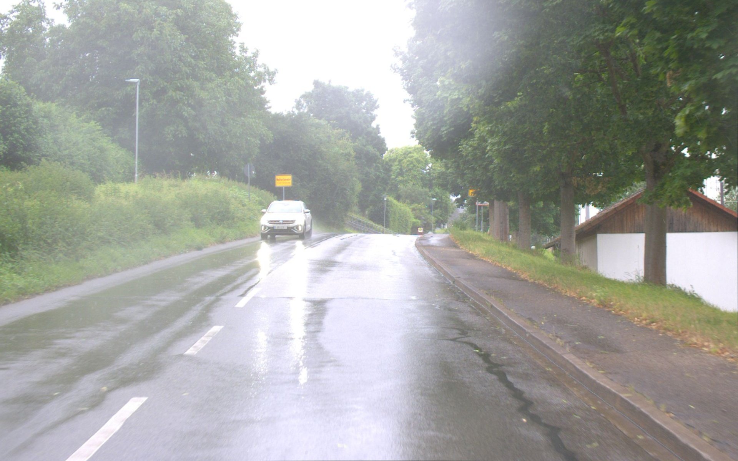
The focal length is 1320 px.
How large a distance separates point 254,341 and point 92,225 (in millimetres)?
15323

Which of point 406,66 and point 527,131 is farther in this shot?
point 406,66

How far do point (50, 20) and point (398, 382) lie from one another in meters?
68.3

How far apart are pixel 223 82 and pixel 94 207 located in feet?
131

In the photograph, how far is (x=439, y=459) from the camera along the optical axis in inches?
317

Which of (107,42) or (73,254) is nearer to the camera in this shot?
(73,254)

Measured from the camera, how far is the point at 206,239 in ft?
136

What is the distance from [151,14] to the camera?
6989cm

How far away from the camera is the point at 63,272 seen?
23.5 metres

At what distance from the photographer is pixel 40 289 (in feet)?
69.4

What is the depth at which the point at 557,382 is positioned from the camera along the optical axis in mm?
11680

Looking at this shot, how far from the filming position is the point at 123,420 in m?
9.07

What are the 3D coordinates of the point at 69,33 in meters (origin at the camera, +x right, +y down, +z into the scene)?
(-16.29, -10.49, 72.22)

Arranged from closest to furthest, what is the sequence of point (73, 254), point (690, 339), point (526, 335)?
point (690, 339)
point (526, 335)
point (73, 254)

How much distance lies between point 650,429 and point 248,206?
4853cm

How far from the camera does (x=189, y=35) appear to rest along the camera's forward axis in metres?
69.4

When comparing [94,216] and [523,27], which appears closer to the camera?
[523,27]

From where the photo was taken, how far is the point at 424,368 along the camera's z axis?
482 inches

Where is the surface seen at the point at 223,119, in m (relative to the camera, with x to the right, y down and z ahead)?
(-7.85, -5.78, 72.26)

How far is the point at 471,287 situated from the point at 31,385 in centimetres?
1432

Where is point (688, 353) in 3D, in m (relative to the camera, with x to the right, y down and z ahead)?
(3.17, 1.25, 12.95)

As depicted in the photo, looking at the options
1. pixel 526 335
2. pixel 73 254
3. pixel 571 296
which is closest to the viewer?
pixel 526 335

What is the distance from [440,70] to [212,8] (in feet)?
82.3
